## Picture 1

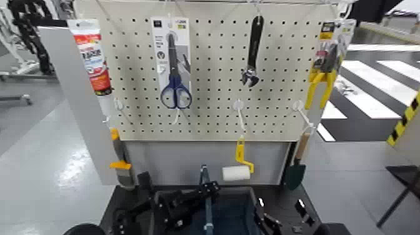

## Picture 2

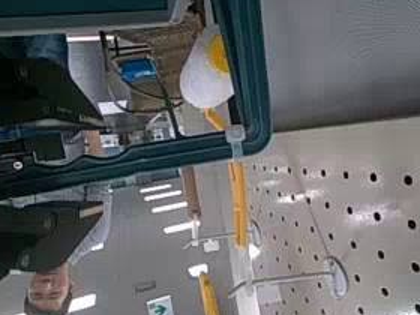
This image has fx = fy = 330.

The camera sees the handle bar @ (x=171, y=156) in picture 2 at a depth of 14.2 cm.
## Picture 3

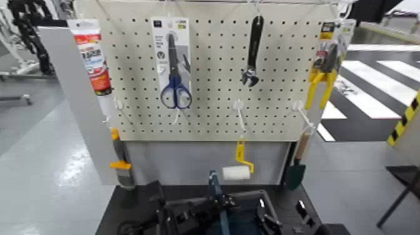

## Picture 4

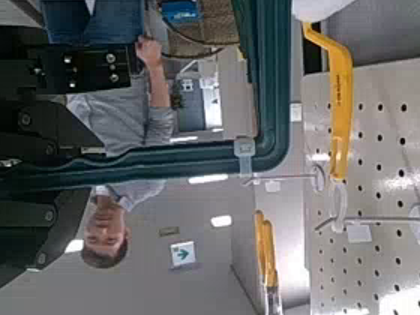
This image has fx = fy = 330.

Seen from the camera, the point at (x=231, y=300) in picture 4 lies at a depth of 302.9 cm.
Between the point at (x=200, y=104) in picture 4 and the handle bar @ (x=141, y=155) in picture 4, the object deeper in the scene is the point at (x=200, y=104) in picture 4.
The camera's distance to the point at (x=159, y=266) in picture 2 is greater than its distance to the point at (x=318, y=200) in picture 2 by 336.3 cm.
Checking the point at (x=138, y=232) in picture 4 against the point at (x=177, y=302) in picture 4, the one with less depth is the point at (x=177, y=302) in picture 4.
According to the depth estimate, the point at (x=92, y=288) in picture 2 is 344.4 cm from the camera.
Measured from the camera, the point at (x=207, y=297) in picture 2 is 41.6 cm away.
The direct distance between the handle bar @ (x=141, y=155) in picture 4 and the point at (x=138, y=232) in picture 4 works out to 367.5 cm.
